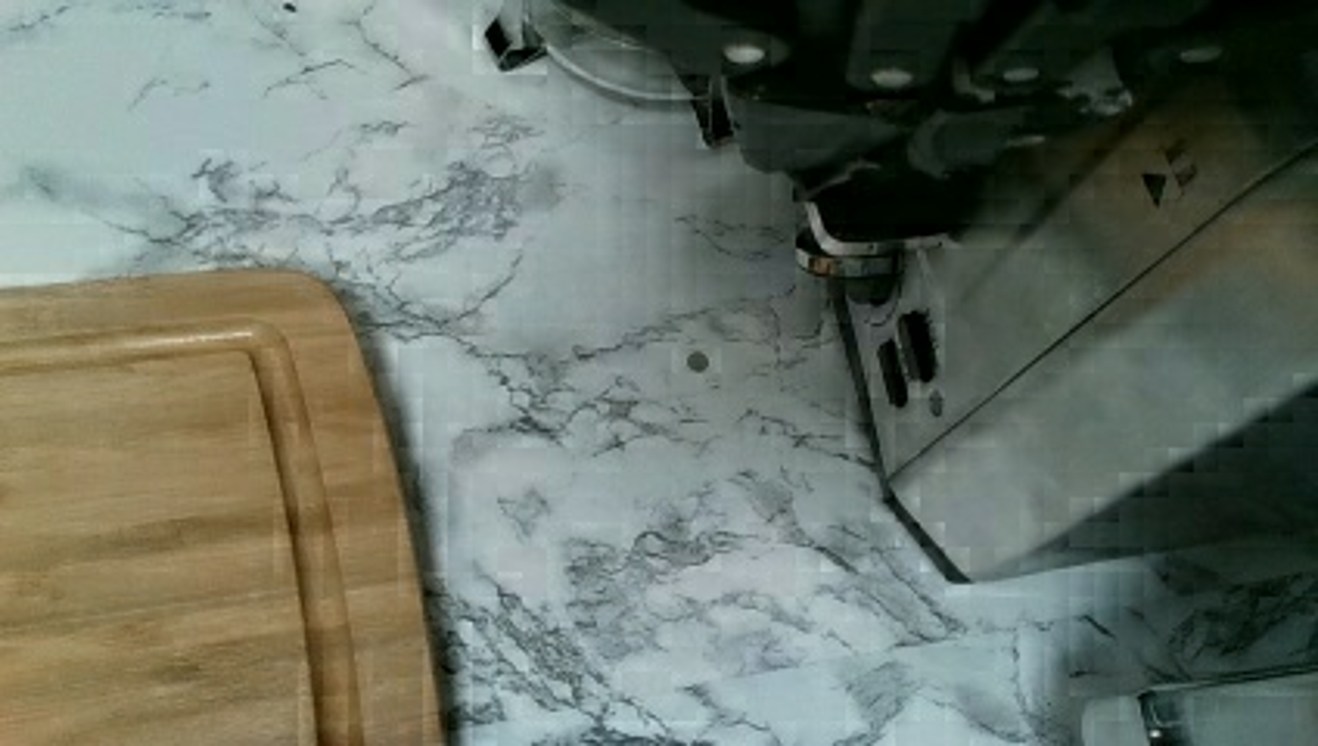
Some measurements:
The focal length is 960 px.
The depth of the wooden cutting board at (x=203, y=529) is twenty-two centimetres.
